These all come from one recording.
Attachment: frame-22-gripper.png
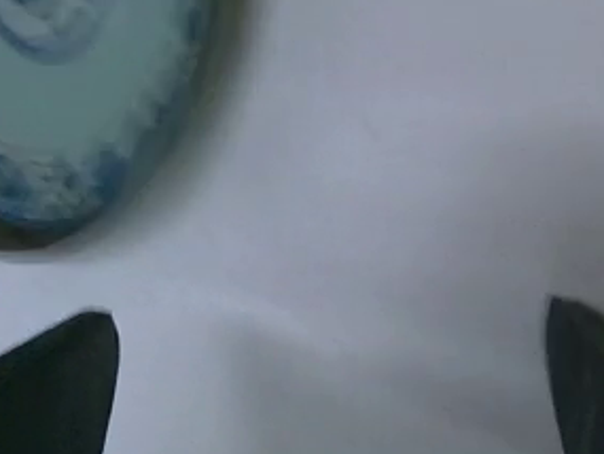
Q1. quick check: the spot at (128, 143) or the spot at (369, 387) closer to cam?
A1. spot at (369, 387)

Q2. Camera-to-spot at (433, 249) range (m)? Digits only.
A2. 0.164

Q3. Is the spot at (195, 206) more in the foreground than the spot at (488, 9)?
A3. Nope.

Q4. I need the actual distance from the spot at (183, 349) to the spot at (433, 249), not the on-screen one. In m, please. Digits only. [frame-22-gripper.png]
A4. 0.075

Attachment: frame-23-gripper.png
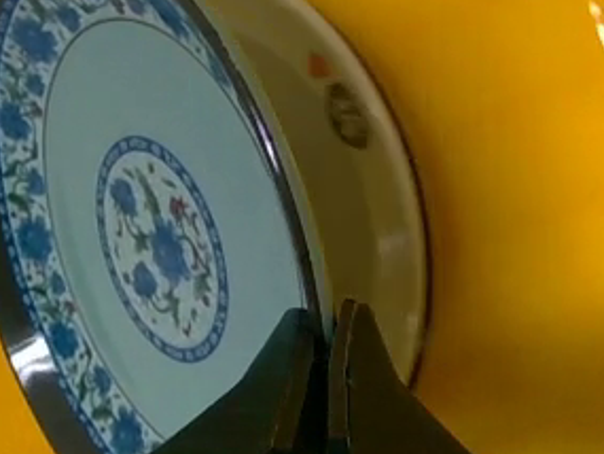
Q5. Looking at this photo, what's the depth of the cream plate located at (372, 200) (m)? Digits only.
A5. 0.200

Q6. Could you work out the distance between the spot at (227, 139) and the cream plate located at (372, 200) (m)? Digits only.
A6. 0.048

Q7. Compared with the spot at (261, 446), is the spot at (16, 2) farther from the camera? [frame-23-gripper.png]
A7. Yep.

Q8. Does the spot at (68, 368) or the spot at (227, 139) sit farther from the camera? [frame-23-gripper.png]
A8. spot at (68, 368)

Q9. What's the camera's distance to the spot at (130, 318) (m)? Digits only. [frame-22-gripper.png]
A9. 0.218

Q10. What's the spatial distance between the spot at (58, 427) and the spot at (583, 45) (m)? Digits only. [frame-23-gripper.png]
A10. 0.164

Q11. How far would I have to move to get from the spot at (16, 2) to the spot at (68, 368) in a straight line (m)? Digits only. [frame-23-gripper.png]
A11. 0.094

